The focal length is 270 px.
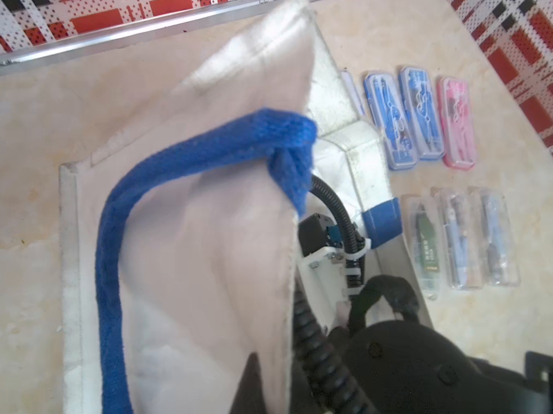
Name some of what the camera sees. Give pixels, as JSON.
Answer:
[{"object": "blue handle", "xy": [112, 267]}]

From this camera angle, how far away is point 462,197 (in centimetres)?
44.3

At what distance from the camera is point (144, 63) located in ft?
1.33

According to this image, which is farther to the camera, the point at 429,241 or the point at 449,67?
the point at 449,67

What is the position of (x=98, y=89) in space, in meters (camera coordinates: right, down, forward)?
(-0.250, -0.154, 0.381)

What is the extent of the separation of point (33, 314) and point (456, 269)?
0.54 m

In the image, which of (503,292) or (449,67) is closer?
(503,292)

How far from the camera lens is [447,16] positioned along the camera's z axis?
0.58 metres

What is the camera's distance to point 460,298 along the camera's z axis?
39.9 centimetres

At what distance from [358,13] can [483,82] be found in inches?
10.53

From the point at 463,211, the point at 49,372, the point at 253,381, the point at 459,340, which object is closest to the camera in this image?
the point at 253,381

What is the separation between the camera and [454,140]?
46.2 centimetres

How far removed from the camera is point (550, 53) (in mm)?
527

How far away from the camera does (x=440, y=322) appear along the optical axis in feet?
1.26

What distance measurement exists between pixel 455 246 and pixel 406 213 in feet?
0.27

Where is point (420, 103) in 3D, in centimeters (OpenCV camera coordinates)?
(24.1, -16.2, 46.9)

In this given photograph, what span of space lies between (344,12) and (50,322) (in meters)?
0.63

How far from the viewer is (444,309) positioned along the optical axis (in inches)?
15.34
